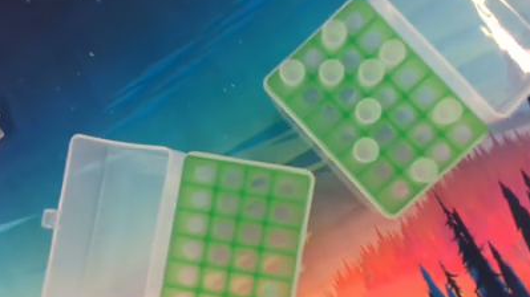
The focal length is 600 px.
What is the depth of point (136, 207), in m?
0.523
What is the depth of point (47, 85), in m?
0.530
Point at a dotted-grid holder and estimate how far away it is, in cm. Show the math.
Pixel: (379, 113)
Endpoints: (308, 39), (440, 177)
Size in the image = sqrt((440 - 308)**2 + (177 - 39)**2) = 191 px
Physical size ~ 12.1 cm
Distance = focal length * physical size / size in the image = 600 * 12.1 / 191 = 38.0 cm
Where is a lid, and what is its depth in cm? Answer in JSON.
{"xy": [110, 220], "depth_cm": 52.4}
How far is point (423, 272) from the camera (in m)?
0.514
